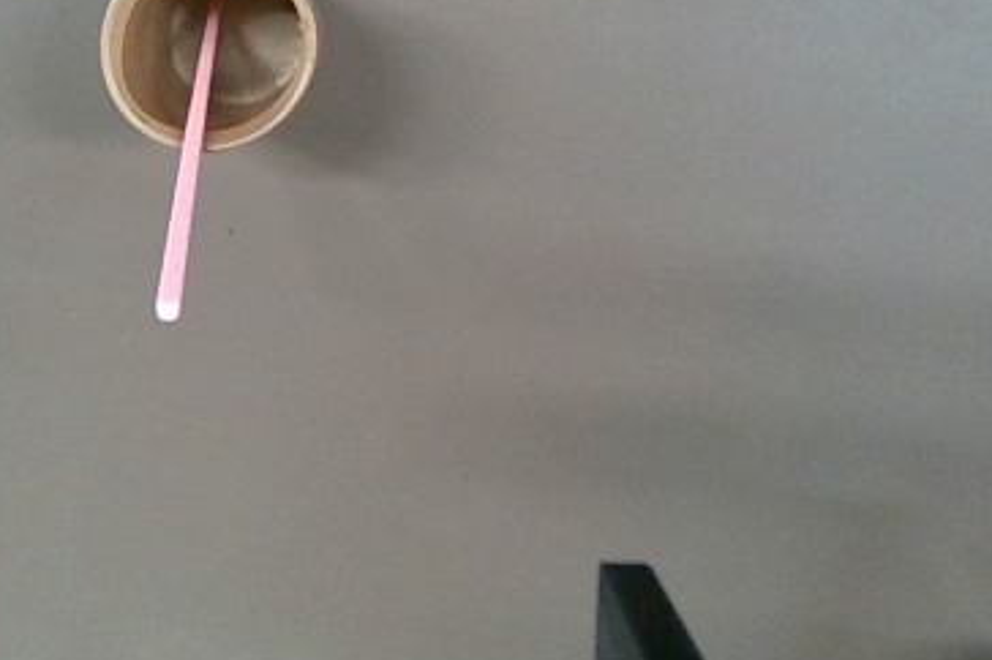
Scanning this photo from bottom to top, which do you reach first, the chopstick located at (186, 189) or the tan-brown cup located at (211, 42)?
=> The chopstick
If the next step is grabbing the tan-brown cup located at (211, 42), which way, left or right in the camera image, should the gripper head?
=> Left
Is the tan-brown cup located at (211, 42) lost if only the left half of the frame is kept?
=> No
